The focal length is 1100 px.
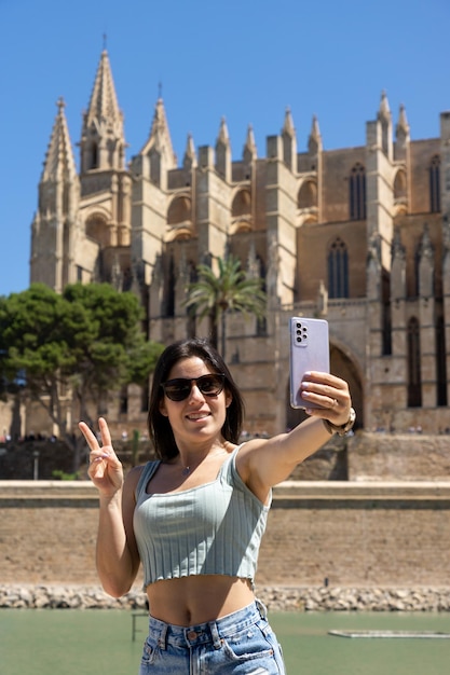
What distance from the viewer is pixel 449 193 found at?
142ft

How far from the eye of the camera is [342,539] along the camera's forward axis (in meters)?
24.1

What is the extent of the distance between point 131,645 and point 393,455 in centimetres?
1650

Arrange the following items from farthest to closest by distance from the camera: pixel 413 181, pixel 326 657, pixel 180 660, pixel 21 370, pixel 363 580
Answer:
pixel 413 181 → pixel 21 370 → pixel 363 580 → pixel 326 657 → pixel 180 660

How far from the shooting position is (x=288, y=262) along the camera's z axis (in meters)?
46.7

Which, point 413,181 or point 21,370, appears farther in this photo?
point 413,181

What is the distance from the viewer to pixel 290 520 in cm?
2444

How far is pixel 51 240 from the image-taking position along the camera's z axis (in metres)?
48.6

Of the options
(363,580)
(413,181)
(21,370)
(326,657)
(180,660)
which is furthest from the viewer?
(413,181)

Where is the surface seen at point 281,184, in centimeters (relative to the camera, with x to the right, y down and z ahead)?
(239, -652, 4712)

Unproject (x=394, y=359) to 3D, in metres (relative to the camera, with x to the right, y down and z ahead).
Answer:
(6.50, 0.85, 42.34)

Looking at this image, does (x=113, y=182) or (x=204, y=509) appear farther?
(x=113, y=182)

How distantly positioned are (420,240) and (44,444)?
17.8 meters

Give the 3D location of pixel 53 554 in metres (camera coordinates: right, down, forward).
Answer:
(-3.88, 4.92, 24.97)

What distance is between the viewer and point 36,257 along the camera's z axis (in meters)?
48.9

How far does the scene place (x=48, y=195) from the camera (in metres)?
49.6

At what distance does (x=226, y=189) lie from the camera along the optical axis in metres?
51.0

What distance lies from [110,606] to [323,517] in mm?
5008

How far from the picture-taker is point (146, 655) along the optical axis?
3.35 m

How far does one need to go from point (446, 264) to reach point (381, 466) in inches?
461

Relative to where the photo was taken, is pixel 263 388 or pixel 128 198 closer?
pixel 263 388

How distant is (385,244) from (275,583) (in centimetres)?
2373

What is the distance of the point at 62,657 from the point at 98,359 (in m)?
21.4
